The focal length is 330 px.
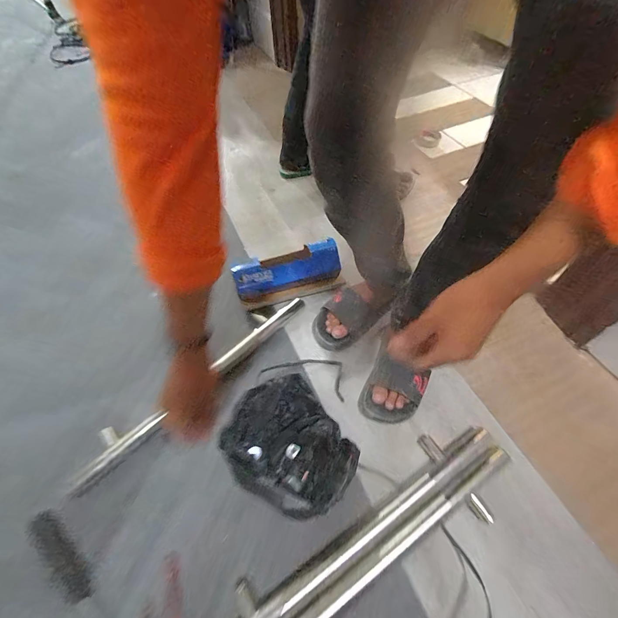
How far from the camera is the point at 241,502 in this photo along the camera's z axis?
605 mm

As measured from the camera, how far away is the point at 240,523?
0.585 m

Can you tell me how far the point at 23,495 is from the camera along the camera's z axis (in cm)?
64.8

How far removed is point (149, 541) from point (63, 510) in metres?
0.158

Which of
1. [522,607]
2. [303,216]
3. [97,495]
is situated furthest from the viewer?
[303,216]

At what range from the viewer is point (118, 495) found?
0.602 metres

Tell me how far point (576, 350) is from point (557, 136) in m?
0.578

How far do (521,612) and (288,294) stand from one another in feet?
2.327

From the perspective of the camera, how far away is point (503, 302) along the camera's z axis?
0.326m

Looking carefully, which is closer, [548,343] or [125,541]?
[125,541]

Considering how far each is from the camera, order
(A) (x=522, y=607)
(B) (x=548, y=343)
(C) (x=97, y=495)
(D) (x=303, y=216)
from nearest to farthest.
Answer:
(A) (x=522, y=607) < (C) (x=97, y=495) < (B) (x=548, y=343) < (D) (x=303, y=216)

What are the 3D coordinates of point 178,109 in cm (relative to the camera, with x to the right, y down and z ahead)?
(-10.2, -15.6, 25.8)

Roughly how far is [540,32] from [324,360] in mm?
616

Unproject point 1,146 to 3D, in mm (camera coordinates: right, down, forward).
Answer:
(-1418, -749, 1519)

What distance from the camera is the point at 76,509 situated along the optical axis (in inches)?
22.62

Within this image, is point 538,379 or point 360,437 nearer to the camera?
point 360,437

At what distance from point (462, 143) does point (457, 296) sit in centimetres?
110.4

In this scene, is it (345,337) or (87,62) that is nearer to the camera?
(345,337)

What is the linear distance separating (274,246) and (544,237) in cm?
80.6

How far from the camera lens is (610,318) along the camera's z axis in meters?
0.670

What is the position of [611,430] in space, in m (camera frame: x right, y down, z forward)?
(0.614, 0.247, 0.668)

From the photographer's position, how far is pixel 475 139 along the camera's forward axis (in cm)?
115.9

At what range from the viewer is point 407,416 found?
67.3 cm
